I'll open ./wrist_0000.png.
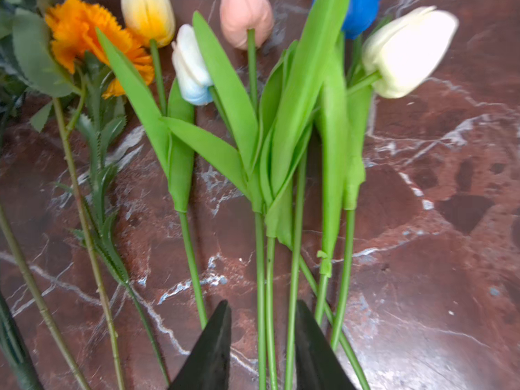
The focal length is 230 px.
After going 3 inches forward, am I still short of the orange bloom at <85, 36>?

Yes.

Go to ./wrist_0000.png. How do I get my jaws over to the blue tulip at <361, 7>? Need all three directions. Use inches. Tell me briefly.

Looks like 2.3 inches right, 4.4 inches up and 3.7 inches forward.

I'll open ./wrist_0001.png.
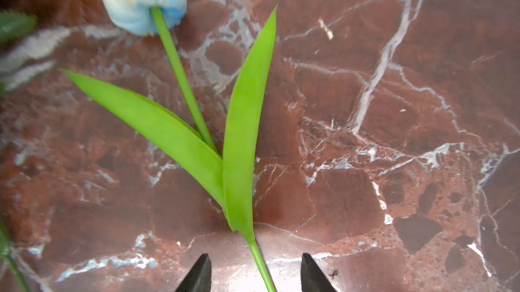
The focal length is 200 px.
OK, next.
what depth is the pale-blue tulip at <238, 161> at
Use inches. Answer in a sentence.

That's 3.8 inches.

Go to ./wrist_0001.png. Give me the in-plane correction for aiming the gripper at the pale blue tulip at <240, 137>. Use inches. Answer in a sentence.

It needs 0.2 inches left and 2.1 inches up.

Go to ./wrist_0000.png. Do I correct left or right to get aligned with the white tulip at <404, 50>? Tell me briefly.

Right, no doubt.

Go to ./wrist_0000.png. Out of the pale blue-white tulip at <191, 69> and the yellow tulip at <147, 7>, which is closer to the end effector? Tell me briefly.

The pale blue-white tulip.

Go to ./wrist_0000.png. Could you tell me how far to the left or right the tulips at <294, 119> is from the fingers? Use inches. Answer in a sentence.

It's 0.7 inches right.

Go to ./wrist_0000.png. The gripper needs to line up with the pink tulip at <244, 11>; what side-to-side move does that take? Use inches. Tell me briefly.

0.3 inches left, roughly.

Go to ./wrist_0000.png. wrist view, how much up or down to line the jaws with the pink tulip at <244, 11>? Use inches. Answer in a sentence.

Move 4.4 inches up.

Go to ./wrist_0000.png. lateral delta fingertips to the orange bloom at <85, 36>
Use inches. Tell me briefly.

Roughly 4.1 inches left for the orange bloom at <85, 36>.

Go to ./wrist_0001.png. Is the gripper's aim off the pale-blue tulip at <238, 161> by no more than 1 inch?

No.

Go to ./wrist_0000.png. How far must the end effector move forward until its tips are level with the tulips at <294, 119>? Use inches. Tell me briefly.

Close to 2.2 inches.

